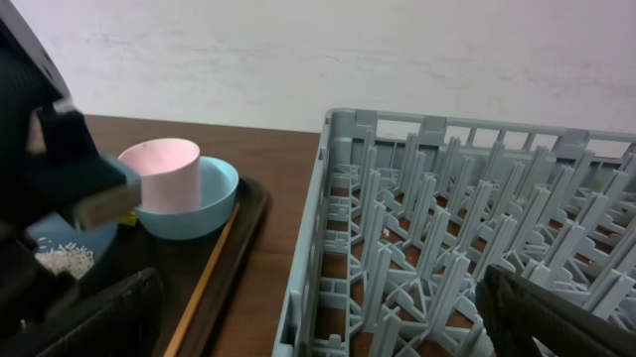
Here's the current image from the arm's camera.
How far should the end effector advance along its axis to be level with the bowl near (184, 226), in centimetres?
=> About 20.3 centimetres.
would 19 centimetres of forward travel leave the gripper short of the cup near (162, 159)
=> Yes
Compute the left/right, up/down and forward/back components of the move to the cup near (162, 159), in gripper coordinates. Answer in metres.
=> Move 0.167 metres left, 0.056 metres down and 0.252 metres forward.
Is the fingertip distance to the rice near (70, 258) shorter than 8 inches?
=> No
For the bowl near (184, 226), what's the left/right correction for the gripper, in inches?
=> Estimate: 5.3 inches left.
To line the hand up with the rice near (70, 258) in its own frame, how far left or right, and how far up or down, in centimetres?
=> Go 23.7 centimetres left and 12.8 centimetres down.
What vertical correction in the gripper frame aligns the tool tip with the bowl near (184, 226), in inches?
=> Go 4.3 inches down.
